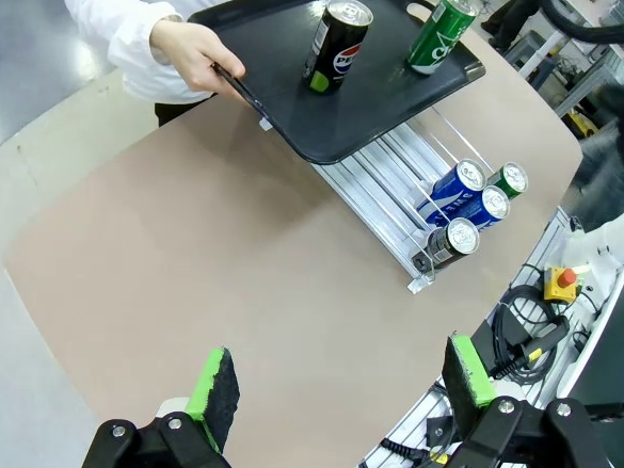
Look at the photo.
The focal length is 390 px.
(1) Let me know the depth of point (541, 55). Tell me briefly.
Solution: Estimated at 182.5 cm.
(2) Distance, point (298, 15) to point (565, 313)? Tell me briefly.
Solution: It's about 90.8 cm.
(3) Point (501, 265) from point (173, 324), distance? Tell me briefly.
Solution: Just about 56.7 cm.
